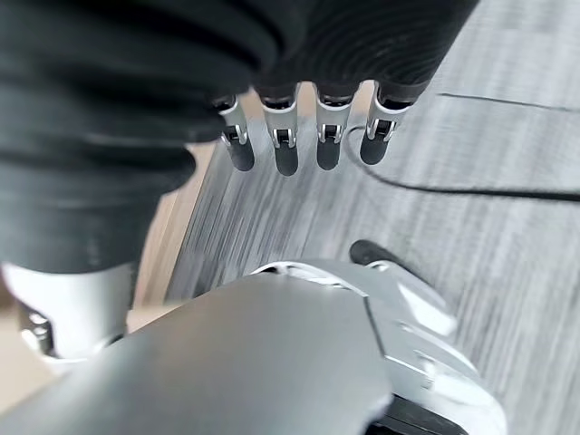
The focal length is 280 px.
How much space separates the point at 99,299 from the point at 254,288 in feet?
0.211

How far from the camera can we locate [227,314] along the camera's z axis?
0.112 m

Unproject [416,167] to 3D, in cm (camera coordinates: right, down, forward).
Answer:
(29.3, -13.3, 59.6)

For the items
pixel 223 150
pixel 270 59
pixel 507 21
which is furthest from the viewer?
pixel 223 150

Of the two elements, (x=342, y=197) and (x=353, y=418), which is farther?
(x=342, y=197)

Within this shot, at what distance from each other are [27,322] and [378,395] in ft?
0.391

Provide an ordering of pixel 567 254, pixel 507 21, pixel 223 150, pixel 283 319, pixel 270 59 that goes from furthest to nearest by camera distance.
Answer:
1. pixel 223 150
2. pixel 507 21
3. pixel 567 254
4. pixel 283 319
5. pixel 270 59

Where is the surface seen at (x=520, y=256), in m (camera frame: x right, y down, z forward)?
(0.428, 0.045, 0.498)

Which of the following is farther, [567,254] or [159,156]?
[567,254]

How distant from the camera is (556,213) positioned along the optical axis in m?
0.488

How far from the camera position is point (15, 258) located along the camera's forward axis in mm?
66

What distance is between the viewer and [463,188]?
55.3 centimetres

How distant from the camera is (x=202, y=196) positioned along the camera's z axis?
827mm

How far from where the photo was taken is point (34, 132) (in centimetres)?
4.8

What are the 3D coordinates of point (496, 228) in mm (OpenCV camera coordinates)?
(401, -4, 520)

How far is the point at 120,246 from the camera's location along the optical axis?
0.070 metres

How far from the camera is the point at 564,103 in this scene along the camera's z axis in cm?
50.9

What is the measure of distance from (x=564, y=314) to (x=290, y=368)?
59.5 cm

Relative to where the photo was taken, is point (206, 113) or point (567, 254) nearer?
point (206, 113)

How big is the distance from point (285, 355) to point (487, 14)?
823mm

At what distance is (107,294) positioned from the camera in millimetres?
80

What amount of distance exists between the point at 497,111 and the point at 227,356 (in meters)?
0.694

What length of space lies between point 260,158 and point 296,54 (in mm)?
723
